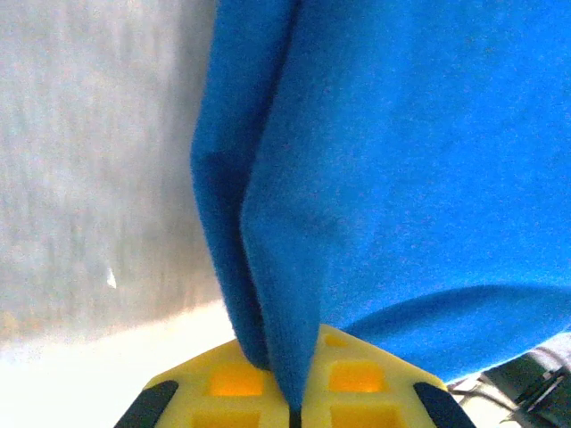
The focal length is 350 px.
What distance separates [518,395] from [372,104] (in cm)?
47.8

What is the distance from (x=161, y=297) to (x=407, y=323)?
95 mm

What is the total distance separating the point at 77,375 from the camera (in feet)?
0.283

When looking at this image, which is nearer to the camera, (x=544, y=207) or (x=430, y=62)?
(x=430, y=62)

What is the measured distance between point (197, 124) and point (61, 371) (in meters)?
0.068

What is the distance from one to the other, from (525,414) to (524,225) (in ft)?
1.271

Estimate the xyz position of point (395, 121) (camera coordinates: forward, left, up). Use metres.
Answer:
(0.085, -0.026, 0.023)

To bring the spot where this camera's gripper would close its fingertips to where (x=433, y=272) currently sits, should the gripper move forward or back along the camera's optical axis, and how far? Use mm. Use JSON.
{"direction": "forward", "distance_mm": 29}

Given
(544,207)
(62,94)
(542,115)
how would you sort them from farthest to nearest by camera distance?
(544,207) → (542,115) → (62,94)

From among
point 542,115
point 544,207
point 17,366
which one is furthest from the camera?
point 544,207

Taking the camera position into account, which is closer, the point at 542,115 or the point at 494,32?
the point at 494,32

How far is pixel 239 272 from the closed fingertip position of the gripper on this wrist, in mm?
32

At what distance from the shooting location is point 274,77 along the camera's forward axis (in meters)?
0.066

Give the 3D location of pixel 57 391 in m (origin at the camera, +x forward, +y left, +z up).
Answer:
(0.086, 0.057, -0.044)

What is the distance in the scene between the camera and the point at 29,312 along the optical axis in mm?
68

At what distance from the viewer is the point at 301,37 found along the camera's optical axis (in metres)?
0.064

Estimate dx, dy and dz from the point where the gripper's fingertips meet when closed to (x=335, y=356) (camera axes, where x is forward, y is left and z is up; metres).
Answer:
(-0.020, -0.008, 0.005)

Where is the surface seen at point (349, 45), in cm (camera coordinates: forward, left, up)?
(6.3, -1.1, 3.1)

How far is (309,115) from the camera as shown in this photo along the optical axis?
68 millimetres

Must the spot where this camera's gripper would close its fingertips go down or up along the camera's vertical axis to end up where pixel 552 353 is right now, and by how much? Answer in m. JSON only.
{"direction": "down", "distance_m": 0.133}

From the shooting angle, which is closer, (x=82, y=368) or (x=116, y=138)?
(x=116, y=138)

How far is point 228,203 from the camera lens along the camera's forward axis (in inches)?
2.80

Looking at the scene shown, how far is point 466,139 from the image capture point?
100 millimetres

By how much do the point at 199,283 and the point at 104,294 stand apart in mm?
22

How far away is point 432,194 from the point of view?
0.106 metres

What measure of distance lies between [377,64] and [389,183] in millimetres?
35

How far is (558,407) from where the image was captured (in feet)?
1.227
